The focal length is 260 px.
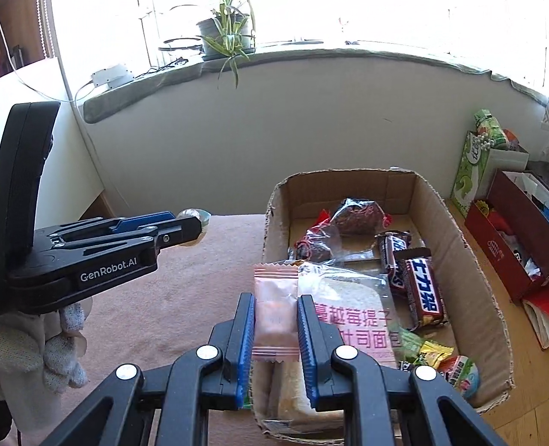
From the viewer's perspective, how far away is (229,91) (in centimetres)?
59.3

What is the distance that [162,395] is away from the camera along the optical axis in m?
0.058

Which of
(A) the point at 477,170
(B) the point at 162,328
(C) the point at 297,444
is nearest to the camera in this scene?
(C) the point at 297,444

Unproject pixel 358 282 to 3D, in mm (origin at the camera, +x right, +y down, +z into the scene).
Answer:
(61, 43, 182)

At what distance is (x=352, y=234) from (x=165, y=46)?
1.133 metres

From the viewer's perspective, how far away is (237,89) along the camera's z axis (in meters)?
0.590

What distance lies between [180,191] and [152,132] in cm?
20.8

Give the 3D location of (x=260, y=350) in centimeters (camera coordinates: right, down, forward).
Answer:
(-0.6, 5.8, 11.0)

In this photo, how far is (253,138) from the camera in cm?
67.2

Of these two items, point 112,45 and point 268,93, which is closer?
point 268,93

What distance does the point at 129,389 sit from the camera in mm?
53

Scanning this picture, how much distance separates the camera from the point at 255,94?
0.597m

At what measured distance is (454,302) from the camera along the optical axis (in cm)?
19.0

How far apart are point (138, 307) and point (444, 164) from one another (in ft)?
2.726

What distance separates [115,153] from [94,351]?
0.685 m

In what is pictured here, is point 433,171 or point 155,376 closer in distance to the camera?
point 155,376

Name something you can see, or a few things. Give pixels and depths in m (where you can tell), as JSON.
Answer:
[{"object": "pink sachet", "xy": [275, 312], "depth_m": 0.119}, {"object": "box", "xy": [502, 329]}]

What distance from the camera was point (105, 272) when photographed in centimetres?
10.5
